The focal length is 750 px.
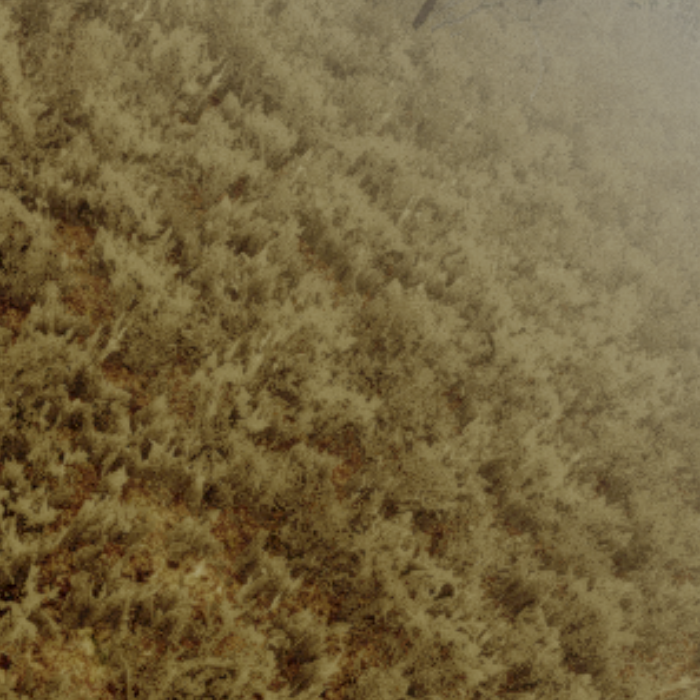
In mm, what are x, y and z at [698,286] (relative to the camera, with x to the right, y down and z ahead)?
(4728, -748, 10820)

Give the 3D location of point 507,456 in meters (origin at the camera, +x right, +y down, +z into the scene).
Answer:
(1.21, 0.85, 5.79)

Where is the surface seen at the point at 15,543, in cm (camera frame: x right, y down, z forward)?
(-143, 83, 306)

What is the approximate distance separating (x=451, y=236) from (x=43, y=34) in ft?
12.5

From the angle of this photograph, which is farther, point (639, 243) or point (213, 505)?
point (639, 243)

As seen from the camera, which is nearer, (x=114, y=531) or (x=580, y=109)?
(x=114, y=531)

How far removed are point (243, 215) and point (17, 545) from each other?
3.44 m

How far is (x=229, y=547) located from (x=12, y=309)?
1.92 metres

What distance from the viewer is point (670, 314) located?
976 cm

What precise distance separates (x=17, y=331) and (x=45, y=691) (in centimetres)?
217

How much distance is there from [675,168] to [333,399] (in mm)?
10506

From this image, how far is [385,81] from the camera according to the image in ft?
31.0

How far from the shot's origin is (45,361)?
12.4ft

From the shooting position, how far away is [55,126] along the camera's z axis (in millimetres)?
5533

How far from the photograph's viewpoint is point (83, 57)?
571 centimetres

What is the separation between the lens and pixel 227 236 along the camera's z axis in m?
5.71

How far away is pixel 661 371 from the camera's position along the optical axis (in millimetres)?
7745

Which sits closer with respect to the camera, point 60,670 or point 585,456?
point 60,670

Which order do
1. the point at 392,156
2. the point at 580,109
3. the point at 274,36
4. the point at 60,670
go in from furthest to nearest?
the point at 580,109
the point at 392,156
the point at 274,36
the point at 60,670

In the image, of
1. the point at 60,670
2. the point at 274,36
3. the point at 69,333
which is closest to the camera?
the point at 60,670

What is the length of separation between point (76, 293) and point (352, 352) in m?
2.04

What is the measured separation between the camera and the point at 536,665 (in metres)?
4.57

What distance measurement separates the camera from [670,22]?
2431cm
